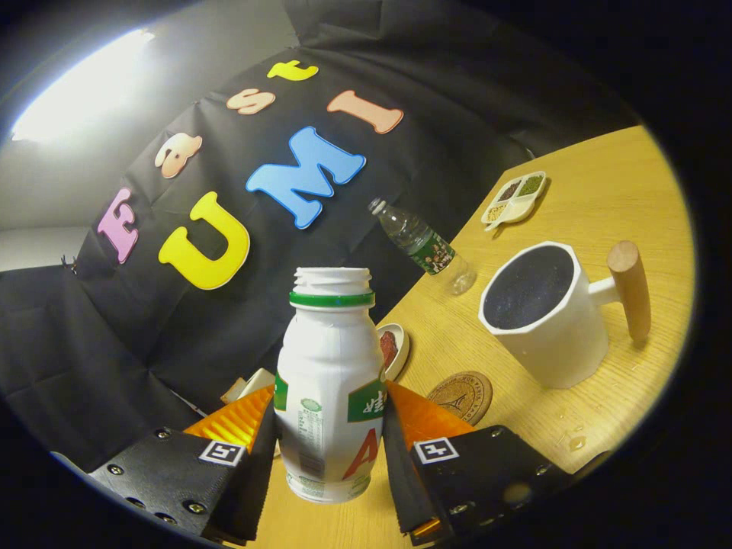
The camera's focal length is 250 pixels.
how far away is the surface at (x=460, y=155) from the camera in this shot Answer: Approximately 72.3 centimeters.
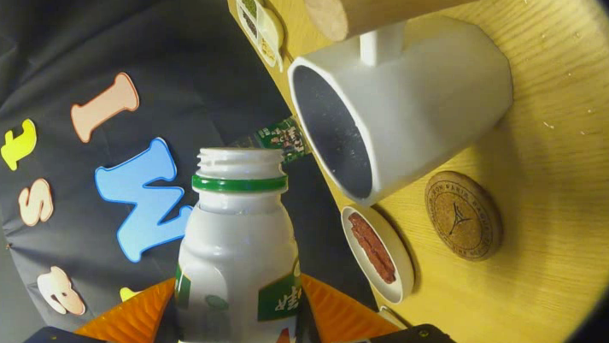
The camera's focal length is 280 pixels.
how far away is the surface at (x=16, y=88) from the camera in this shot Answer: Approximately 57.0 centimeters.
